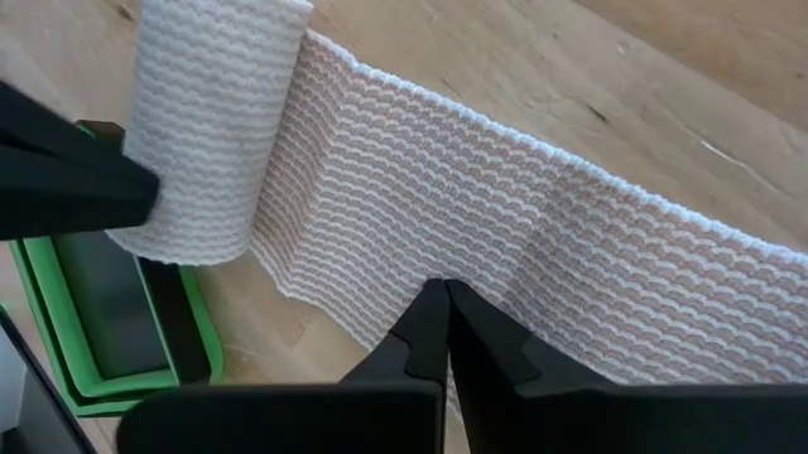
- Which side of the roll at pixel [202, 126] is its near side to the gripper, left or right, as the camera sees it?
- Right.
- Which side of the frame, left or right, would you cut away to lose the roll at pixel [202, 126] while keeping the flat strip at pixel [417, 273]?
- Left.
